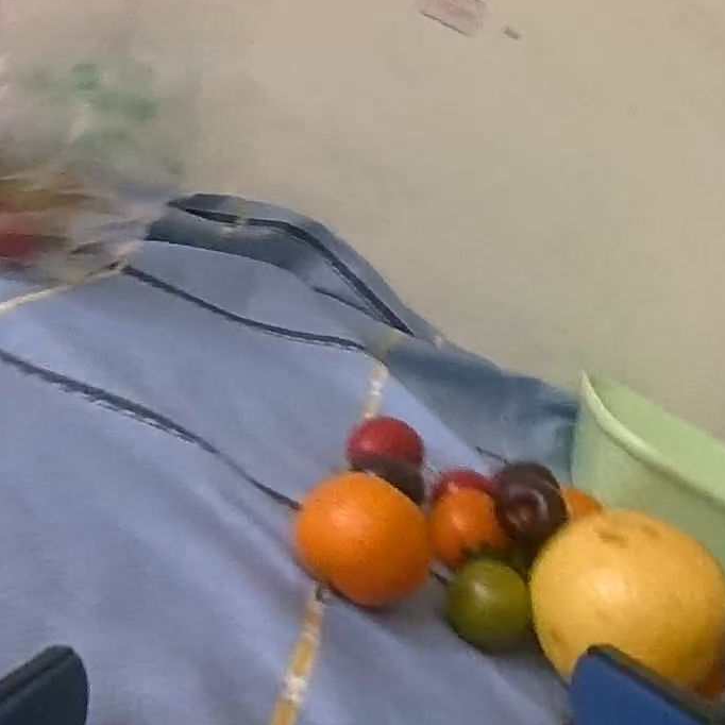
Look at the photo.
Q1. How wide is the small green round fruit, so I know how far to open the claw? Give it in mm. A rough figure will do.
A1. 27 mm.

Q2. Guess how far the small green round fruit is from the lens. Give it in mm. A rough figure will do.
A2. 233 mm.

